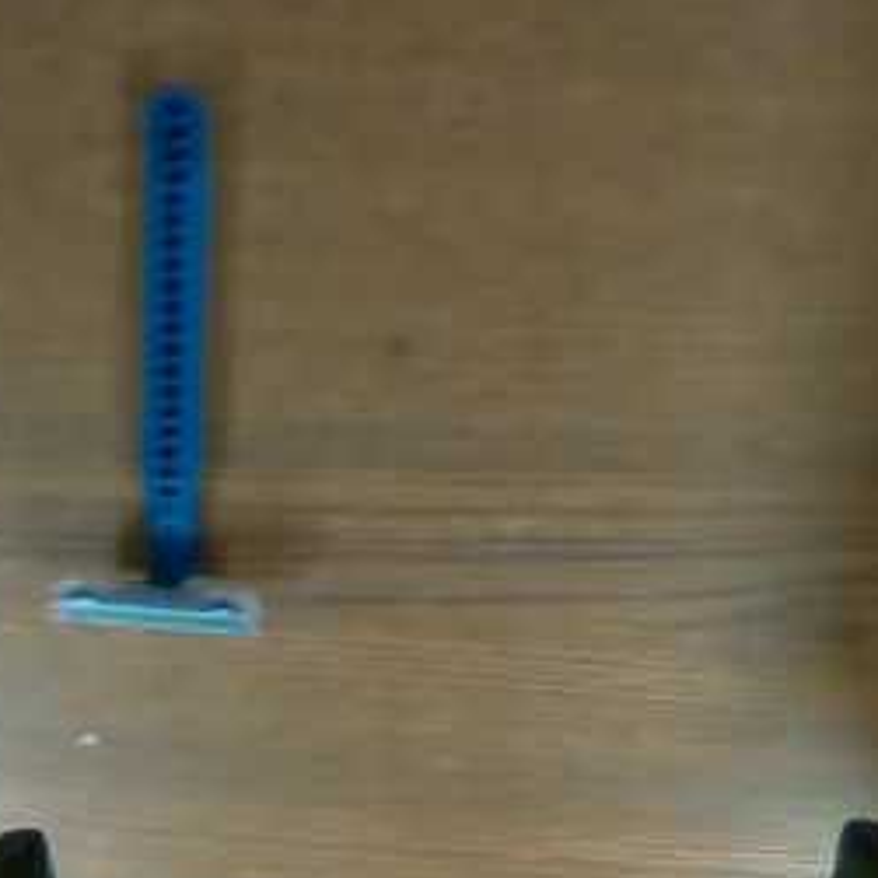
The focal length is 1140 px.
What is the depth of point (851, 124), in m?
0.236
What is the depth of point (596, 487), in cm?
25.3
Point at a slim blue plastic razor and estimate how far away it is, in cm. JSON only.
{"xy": [159, 603], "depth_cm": 25.6}
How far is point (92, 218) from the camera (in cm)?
24.3
